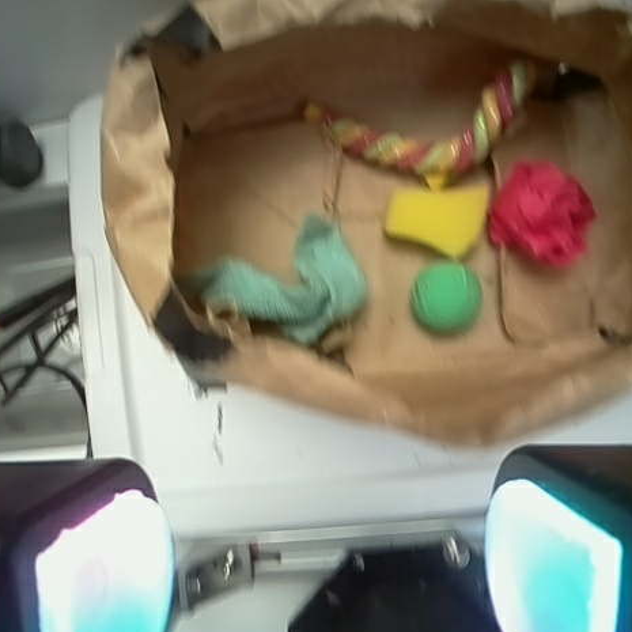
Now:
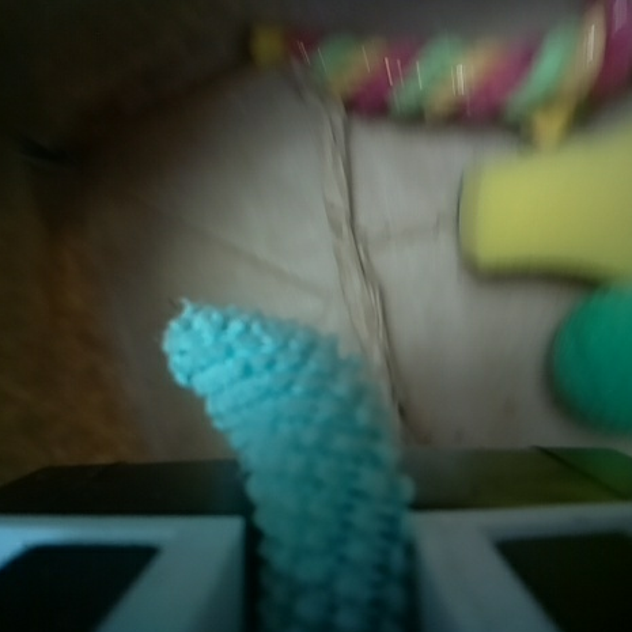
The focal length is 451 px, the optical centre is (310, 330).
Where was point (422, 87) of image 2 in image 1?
[380, 150]
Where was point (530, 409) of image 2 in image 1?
[403, 317]
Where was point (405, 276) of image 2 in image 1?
[355, 238]
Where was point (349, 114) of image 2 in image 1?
[344, 154]
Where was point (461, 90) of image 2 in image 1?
[397, 156]
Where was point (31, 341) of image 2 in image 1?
hidden
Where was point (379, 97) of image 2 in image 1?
[360, 150]
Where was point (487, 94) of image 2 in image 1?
[407, 161]
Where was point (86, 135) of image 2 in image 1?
[207, 128]
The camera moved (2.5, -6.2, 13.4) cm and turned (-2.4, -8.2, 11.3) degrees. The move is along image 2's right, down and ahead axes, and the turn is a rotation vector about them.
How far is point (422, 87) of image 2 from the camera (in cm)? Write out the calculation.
In image 1: (380, 150)
Lens distortion: too large to triangulate
Depth: about 12.0 cm
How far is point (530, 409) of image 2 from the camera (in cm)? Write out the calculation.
In image 1: (403, 317)
Lens distortion: small
Corrected for the turn = (403, 317) rotated by (2.4, 8.2, -11.3) degrees = (466, 272)
Shift in y = 272 - 409 = -137 px
Pixels from centre = 272 - 330 = -58 px
Depth = (focal length * move down - pixels from centre * move ahead) / shift = (451 * (-6.2) - (-58) * 13.4) / (-137) = (-2796.2 - (-777.2)) / (-137) = -2019 / (-137) = 14.7 cm
